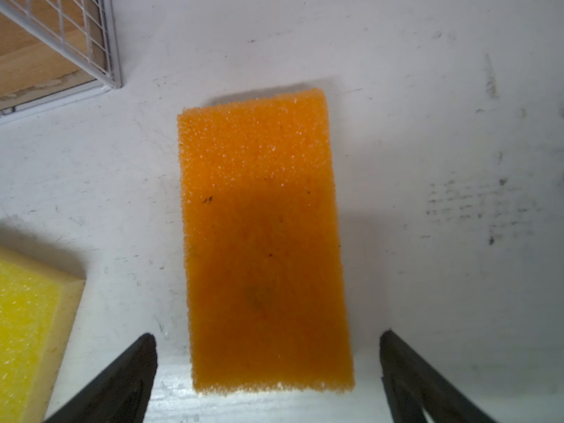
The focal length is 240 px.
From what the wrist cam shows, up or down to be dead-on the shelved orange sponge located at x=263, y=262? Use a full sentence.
For the fingers to point right at the shelved orange sponge located at x=263, y=262, the wrist-cam view says move up.
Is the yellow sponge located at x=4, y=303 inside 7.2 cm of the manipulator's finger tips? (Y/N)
N.
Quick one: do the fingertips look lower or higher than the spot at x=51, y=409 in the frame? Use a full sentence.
The fingertips are higher in the frame.
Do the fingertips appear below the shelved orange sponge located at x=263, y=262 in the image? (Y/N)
Y.
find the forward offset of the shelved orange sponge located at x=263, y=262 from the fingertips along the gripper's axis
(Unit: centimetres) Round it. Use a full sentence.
Along where the gripper points, the separation between its tips and the shelved orange sponge located at x=263, y=262 is 2 cm.
